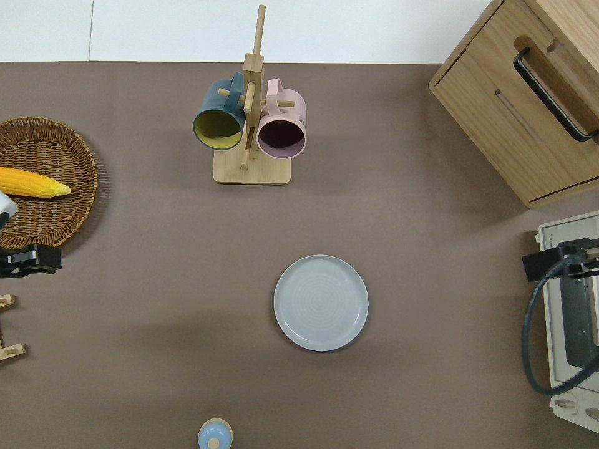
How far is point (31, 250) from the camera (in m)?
0.507
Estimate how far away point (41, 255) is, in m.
0.515
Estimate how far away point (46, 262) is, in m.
0.524
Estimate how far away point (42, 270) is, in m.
0.553
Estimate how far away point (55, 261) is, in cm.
55.3
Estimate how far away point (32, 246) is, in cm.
50.8
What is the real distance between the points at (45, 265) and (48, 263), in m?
0.004
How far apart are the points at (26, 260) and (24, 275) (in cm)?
3.5
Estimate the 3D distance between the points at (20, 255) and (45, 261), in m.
0.027
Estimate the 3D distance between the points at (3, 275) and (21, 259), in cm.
3.3
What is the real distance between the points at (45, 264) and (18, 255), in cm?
3.0
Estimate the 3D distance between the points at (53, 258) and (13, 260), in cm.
5.3
